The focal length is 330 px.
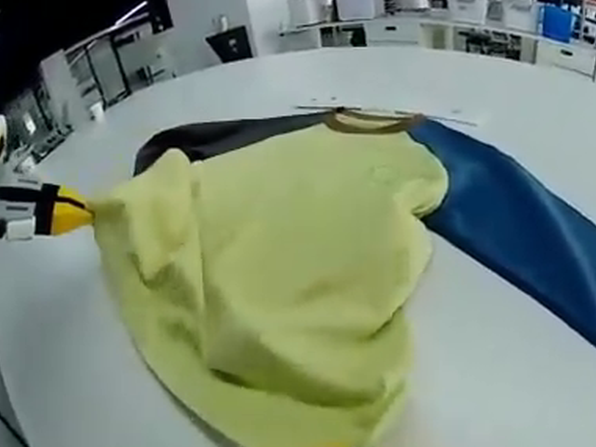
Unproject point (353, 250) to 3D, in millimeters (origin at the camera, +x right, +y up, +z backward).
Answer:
(38, -18, -221)

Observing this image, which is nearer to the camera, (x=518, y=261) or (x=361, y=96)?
(x=518, y=261)

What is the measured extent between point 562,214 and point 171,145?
50.1 centimetres

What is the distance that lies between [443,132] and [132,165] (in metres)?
0.511

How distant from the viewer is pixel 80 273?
1.072ft

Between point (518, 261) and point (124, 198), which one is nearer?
point (518, 261)

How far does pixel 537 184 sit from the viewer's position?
251 mm

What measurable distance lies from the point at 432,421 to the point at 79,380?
10.50 inches

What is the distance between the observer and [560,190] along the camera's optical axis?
0.249m

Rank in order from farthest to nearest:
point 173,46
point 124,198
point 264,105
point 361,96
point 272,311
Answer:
point 173,46 > point 264,105 > point 361,96 > point 124,198 > point 272,311

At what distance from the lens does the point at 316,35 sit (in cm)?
280.4

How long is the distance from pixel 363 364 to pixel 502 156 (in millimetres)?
275

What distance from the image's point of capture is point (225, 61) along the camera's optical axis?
236.3cm

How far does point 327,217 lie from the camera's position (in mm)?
266

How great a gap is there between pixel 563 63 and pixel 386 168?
6.716 feet

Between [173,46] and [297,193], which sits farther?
[173,46]

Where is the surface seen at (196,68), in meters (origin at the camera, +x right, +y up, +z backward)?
(-0.633, 0.955, -1.782)

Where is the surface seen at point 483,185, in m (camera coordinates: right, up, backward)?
(0.164, 0.041, -0.264)

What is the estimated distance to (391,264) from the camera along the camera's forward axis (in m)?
0.206

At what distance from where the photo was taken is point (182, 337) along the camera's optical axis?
20.3 centimetres

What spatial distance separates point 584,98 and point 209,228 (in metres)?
0.746

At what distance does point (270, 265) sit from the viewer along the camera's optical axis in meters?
0.223

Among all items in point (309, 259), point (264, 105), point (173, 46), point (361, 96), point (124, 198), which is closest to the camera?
point (309, 259)
